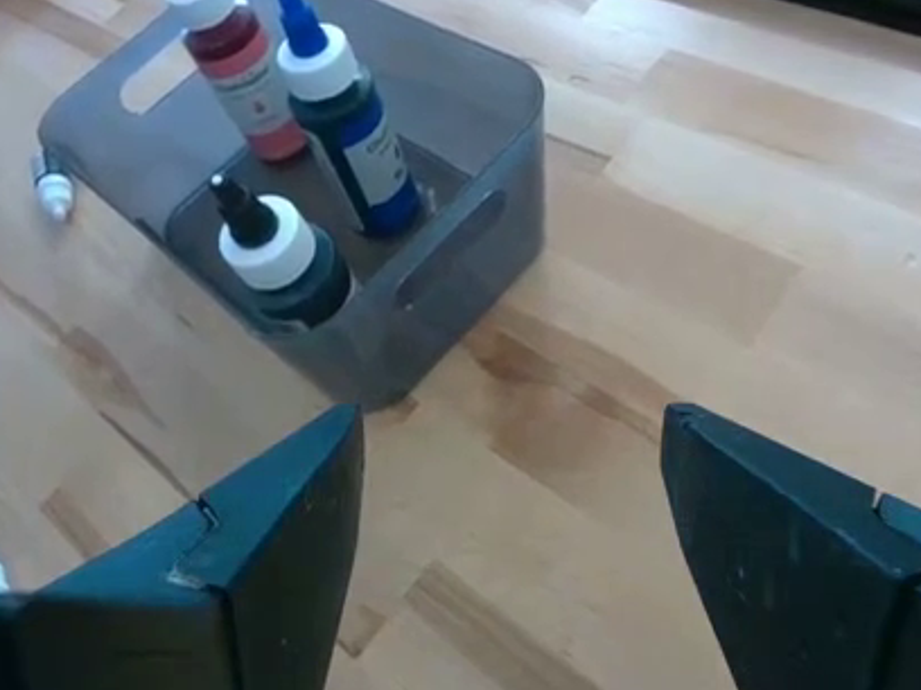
[request] If I crop the image to keep only what lies right of the gripper, will the red-topped bottle at [229, 43] still be in the crop?
[reply] no
[request] Someone facing the camera is told to glance toward the red-topped bottle at [229, 43]. With 12 o'clock straight ahead, should they glance nearer 3 o'clock or 9 o'clock?
[reply] 3 o'clock
[request] In an unaltered print of this photo, which half, right or left, should you tell a friend to check for the white cap at [269, 267]?
[reply] left
[request] Does the right side of the frame lie nearer to the white cap at [269, 267] than the left side does?
[reply] no
